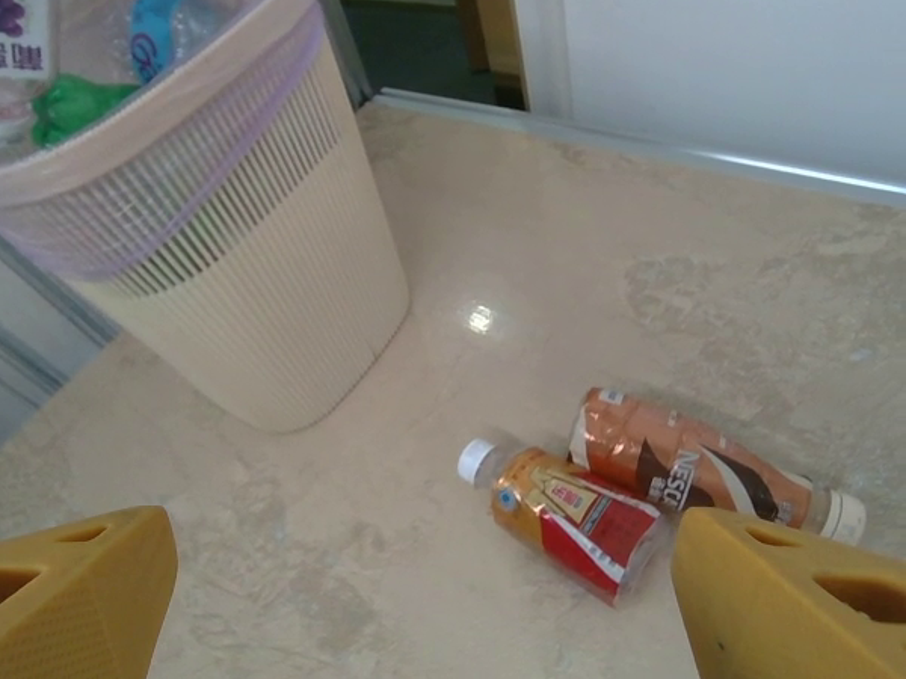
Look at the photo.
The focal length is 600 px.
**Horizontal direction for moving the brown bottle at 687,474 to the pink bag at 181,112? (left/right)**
left

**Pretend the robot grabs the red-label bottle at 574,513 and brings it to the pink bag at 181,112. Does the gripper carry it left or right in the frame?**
left

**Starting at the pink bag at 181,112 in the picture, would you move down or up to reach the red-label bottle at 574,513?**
down

